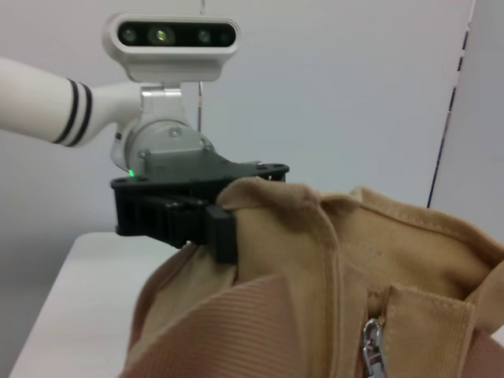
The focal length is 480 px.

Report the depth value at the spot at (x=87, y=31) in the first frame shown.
69.5 centimeters
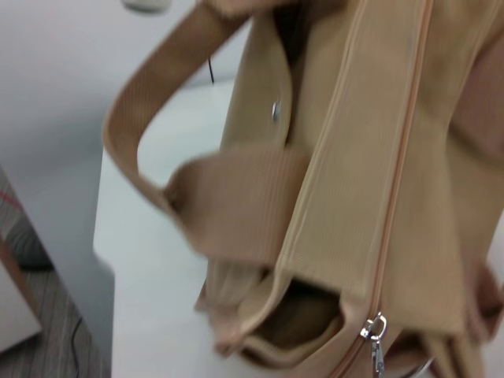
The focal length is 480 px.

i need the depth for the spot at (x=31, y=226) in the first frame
77.3 centimeters
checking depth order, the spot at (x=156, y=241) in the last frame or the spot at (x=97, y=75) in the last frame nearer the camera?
the spot at (x=156, y=241) in the last frame
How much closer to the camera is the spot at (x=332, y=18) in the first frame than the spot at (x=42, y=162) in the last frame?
11.6 centimeters
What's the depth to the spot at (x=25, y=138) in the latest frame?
82.8 centimeters
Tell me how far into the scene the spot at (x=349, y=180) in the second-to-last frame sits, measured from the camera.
85.1 centimeters
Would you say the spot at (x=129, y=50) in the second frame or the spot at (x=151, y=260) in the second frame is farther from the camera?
the spot at (x=129, y=50) in the second frame
